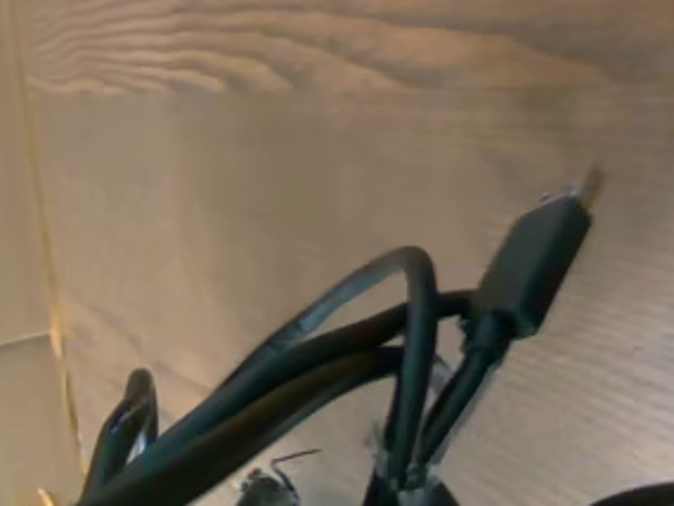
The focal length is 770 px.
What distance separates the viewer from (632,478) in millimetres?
220

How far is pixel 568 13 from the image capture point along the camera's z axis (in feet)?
0.691

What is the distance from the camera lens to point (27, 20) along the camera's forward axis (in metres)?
0.697

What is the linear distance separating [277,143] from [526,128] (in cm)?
15.0

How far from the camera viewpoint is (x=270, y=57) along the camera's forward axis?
0.347 m

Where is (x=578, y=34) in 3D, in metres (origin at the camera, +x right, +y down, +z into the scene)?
(0.065, -0.059, 0.210)

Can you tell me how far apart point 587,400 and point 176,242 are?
0.315 meters

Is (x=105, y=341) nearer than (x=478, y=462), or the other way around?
(x=478, y=462)

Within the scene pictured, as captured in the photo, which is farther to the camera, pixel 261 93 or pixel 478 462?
pixel 261 93

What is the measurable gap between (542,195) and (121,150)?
1.252 feet

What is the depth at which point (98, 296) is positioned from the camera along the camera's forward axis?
2.191 feet

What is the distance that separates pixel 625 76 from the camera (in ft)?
0.654

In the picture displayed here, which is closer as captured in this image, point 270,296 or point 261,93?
point 261,93

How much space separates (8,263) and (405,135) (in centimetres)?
62.1

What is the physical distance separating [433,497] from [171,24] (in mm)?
394

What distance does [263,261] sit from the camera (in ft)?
1.273

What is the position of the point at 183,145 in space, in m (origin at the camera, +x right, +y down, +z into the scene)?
(-0.090, -0.063, 0.449)

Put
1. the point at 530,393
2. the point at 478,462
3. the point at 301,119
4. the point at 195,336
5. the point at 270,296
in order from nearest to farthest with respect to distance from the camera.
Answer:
the point at 530,393 < the point at 478,462 < the point at 301,119 < the point at 270,296 < the point at 195,336

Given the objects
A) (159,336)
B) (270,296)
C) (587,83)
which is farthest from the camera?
(159,336)

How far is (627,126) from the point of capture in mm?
202

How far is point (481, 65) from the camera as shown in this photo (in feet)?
0.790

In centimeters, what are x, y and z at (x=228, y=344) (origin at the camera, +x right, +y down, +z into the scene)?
(-6.3, 5.3, 44.5)

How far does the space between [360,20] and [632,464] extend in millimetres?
179
